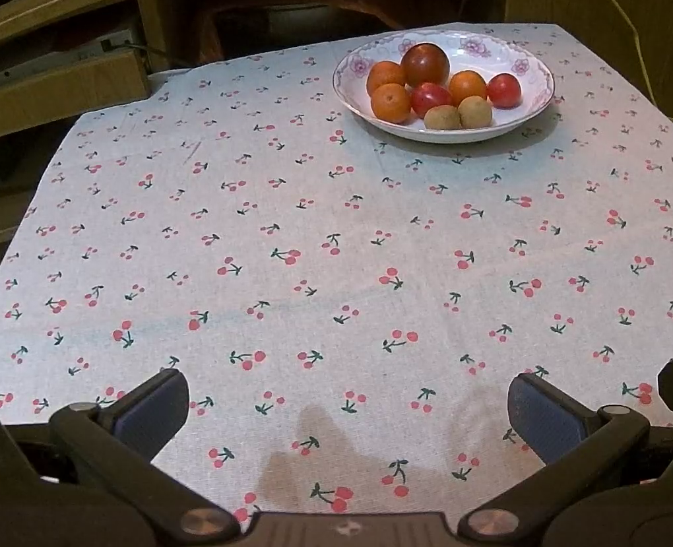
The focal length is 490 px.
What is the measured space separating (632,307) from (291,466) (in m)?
0.20

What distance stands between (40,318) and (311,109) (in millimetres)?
273

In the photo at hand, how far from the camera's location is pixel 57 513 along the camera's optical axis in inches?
2.17

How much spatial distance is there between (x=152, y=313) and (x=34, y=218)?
0.17m

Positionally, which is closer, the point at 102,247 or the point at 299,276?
the point at 299,276

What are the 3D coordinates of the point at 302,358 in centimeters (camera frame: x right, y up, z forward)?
(-1.7, -4.3, 24.7)

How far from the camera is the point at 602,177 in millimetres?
309

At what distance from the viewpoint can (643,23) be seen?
47.9 centimetres

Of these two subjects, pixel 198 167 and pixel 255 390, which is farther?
pixel 198 167

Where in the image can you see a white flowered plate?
[532,104]

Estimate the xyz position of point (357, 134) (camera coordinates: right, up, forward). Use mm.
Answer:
(16, 108, 373)

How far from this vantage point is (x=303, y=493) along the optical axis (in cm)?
19.9

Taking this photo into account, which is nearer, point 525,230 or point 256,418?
point 256,418

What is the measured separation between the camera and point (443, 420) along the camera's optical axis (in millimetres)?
215

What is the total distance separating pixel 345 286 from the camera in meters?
0.28

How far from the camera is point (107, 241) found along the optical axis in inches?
12.59

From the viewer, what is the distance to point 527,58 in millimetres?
374

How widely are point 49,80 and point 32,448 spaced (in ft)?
1.63

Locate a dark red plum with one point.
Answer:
(425, 64)
